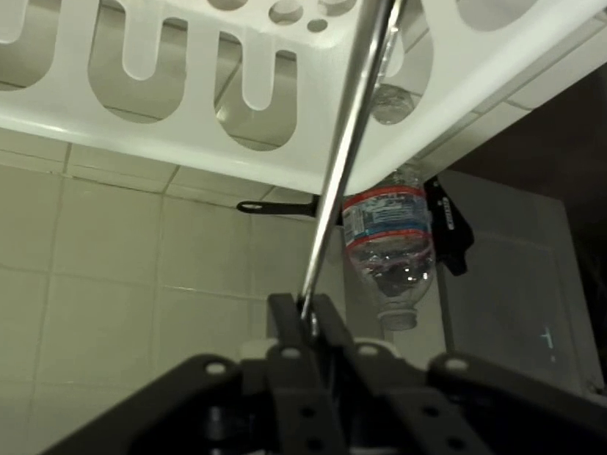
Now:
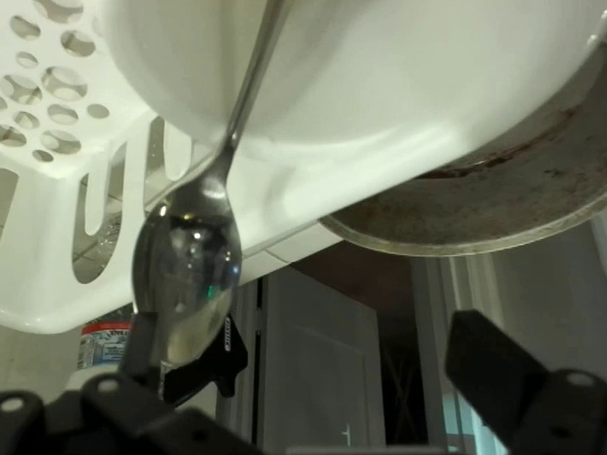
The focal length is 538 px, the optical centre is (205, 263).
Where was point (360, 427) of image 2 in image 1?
[561, 328]
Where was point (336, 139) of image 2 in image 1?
out of view
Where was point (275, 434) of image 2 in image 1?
[467, 344]
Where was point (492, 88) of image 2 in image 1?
out of view
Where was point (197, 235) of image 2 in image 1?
out of view
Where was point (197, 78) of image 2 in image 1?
out of view
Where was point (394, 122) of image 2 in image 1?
out of view
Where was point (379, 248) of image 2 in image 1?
out of view
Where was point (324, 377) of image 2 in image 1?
[512, 280]
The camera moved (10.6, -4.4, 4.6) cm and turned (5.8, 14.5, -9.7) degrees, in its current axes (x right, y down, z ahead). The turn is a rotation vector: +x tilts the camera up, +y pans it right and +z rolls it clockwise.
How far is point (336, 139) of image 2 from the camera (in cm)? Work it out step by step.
In image 1: out of view, so can't triangulate
Estimated depth ≈ 18.5 cm
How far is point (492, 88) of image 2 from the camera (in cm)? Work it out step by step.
In image 1: out of view, so can't triangulate
Estimated depth ≈ 15.1 cm
